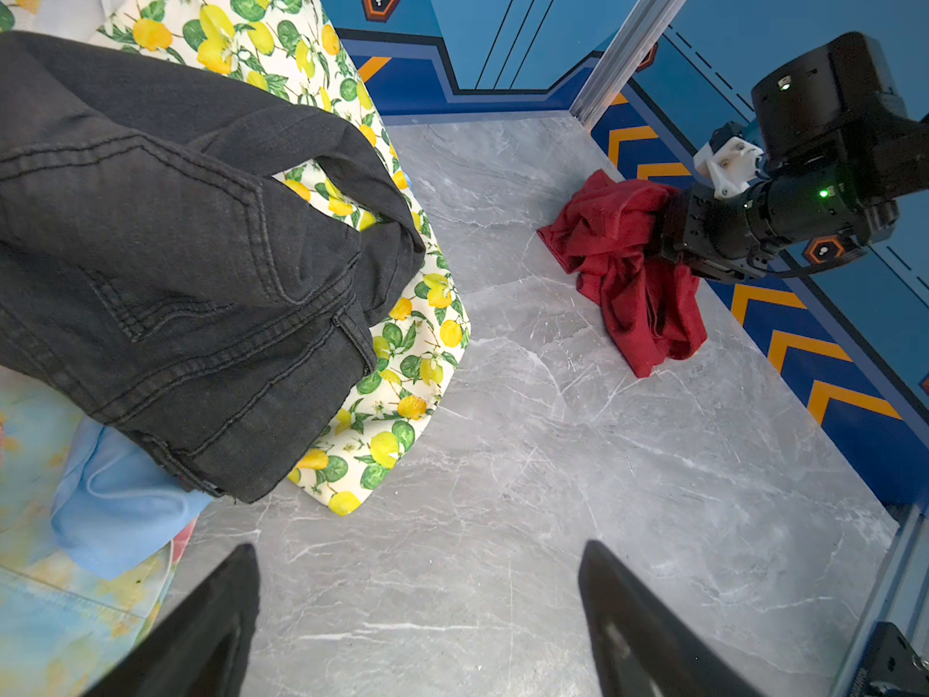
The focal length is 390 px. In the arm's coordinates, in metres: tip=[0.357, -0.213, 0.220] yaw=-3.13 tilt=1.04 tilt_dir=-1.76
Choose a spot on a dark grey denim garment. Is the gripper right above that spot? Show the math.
Dark grey denim garment: at (89, 216)
Where the gripper would land: (321, 585)
Offset right in the picture ~ -0.131 m
Offset up in the picture ~ 0.125 m
Picture right, in the arm's axes = (cos(yaw), sin(yaw)) = (cos(-3.13), sin(-3.13)) = (-1.000, -0.012)
Picture up, in the arm's axes = (-sin(yaw), cos(yaw)) = (0.012, -1.000)
Move = offset right * picture right + offset up * picture up = -0.131 * (-1.000, -0.012) + 0.125 * (0.012, -1.000) = (0.133, -0.123) m
New position = tip + move = (0.357, -0.213) + (0.133, -0.123) = (0.490, -0.336) m
Distance to move = sqrt(0.133**2 + (-0.123)**2) = 0.181 m
Lined up (within 0.02 m)? 0.181 >= 0.02, so no
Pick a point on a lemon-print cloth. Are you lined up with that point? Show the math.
Lemon-print cloth: at (270, 45)
Where the gripper would land: (321, 585)
Offset right in the picture ~ -0.098 m
Offset up in the picture ~ 0.343 m
Picture right, in the arm's axes = (cos(yaw), sin(yaw)) = (cos(-3.13), sin(-3.13)) = (-1.000, -0.012)
Picture up, in the arm's axes = (-sin(yaw), cos(yaw)) = (0.012, -1.000)
Move = offset right * picture right + offset up * picture up = -0.098 * (-1.000, -0.012) + 0.343 * (0.012, -1.000) = (0.102, -0.342) m
New position = tip + move = (0.357, -0.213) + (0.102, -0.342) = (0.459, -0.555) m
Distance to move = sqrt(0.102**2 + (-0.342)**2) = 0.357 m
Lined up (within 0.02 m)? 0.357 >= 0.02, so no
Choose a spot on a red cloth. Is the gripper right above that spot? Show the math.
Red cloth: at (600, 236)
Where the gripper would land: (321, 585)
Offset right in the picture ~ 0.262 m
Offset up in the picture ~ 0.320 m
Picture right, in the arm's axes = (cos(yaw), sin(yaw)) = (cos(-3.13), sin(-3.13)) = (-1.000, -0.012)
Picture up, in the arm's axes = (-sin(yaw), cos(yaw)) = (0.012, -1.000)
Move = offset right * picture right + offset up * picture up = 0.262 * (-1.000, -0.012) + 0.320 * (0.012, -1.000) = (-0.258, -0.323) m
New position = tip + move = (0.357, -0.213) + (-0.258, -0.323) = (0.099, -0.536) m
Distance to move = sqrt((-0.258)**2 + (-0.323)**2) = 0.413 m
Lined up (within 0.02 m)? 0.413 >= 0.02, so no
